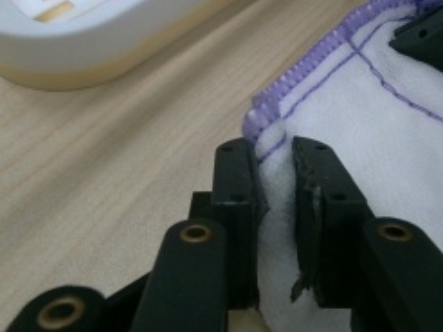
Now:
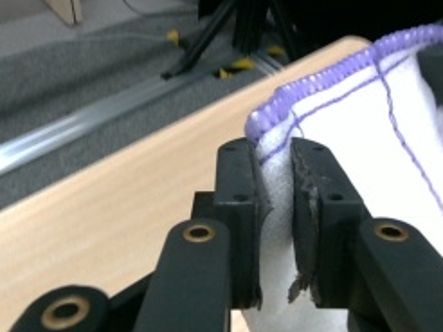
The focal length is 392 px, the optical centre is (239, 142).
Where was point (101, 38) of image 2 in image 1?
out of view
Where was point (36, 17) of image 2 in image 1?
out of view
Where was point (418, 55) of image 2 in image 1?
moved
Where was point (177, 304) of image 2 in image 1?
on the gripper
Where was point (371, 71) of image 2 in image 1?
moved
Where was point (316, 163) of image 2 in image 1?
on the gripper
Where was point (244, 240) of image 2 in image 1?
on the gripper
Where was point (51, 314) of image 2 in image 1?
on the gripper
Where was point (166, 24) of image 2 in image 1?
out of view
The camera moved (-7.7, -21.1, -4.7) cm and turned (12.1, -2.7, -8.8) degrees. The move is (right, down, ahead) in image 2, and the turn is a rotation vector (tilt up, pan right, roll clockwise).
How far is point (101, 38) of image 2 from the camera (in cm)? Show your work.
Match in image 1: out of view, so can't triangulate
Depth by eye ~ 145.3 cm
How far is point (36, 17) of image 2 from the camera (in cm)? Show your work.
Match in image 1: out of view, so can't triangulate
Depth by eye ~ 148.7 cm
